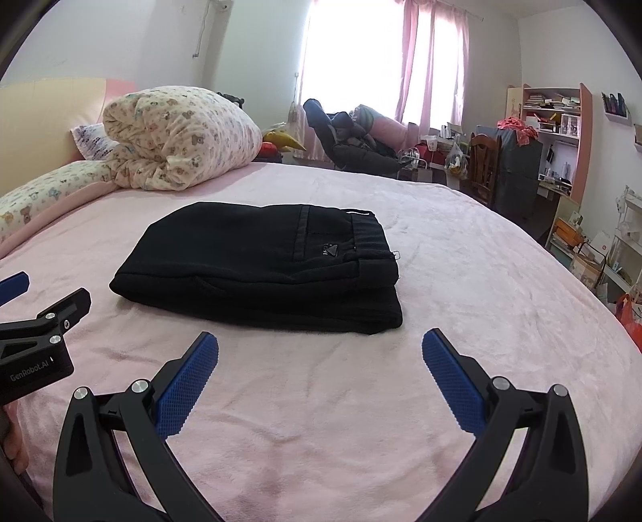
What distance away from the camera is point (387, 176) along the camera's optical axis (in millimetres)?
1608

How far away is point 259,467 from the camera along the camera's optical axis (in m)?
0.113

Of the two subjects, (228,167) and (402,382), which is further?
(228,167)

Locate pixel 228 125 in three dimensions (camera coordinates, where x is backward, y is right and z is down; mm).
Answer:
(-748, -329, -488)

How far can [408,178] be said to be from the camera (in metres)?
1.803

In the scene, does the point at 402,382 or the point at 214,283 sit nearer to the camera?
the point at 402,382

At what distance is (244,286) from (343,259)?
109mm

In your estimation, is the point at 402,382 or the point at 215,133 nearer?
the point at 402,382

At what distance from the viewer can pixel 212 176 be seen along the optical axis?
2.458 feet

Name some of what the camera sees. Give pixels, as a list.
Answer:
- cluttered bookshelf (558, 117)

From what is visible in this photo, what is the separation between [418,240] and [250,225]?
34.5 cm

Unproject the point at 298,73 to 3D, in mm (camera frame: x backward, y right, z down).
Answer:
(-1911, -219, -1841)

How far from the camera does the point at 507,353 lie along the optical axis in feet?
0.681

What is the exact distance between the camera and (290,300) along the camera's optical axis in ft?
0.763

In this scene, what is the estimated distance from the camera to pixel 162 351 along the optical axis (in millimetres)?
175

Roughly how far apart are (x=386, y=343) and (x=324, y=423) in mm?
105

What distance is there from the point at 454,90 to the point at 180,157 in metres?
2.765

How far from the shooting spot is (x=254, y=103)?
2.055 meters
